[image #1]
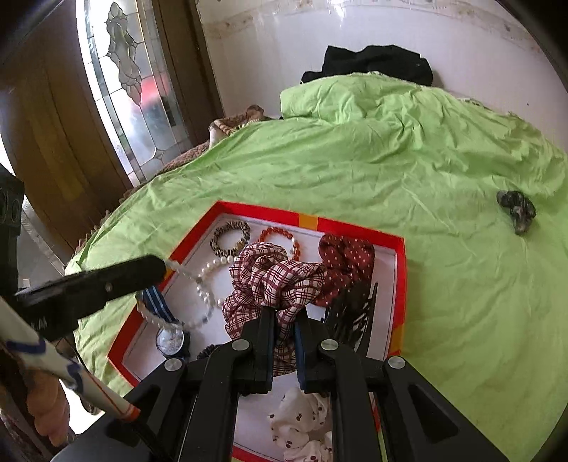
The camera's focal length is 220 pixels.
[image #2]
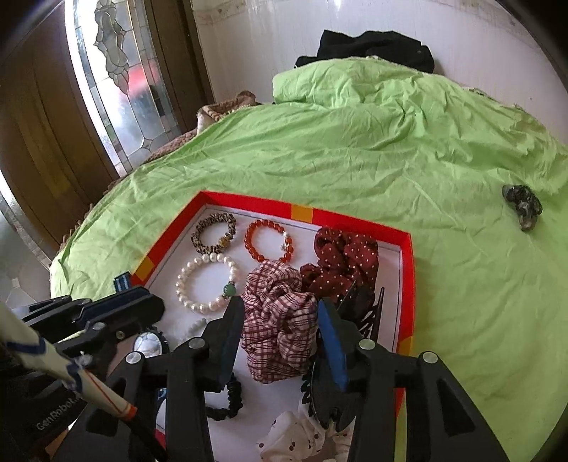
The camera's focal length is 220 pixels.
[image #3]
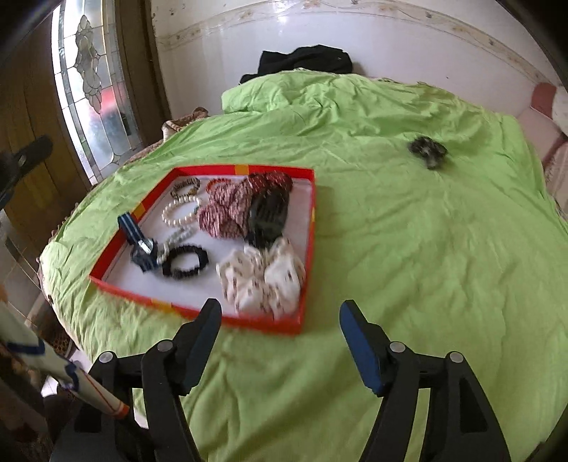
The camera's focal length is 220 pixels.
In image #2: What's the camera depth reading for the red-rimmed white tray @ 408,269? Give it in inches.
7.3

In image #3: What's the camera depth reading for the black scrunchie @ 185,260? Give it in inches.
9.6

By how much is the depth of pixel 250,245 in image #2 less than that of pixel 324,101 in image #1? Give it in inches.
9.8

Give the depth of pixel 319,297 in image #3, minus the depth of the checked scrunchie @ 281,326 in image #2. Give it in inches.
2.9

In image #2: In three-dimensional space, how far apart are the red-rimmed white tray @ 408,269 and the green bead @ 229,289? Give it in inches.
6.8

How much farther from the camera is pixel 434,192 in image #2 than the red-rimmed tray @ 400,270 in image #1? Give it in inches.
2.3

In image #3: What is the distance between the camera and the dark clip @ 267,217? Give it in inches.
9.2

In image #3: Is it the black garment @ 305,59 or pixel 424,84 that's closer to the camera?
pixel 424,84

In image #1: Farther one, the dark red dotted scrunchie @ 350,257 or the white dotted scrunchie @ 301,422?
dark red dotted scrunchie

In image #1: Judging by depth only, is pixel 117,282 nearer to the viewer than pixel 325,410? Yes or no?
yes

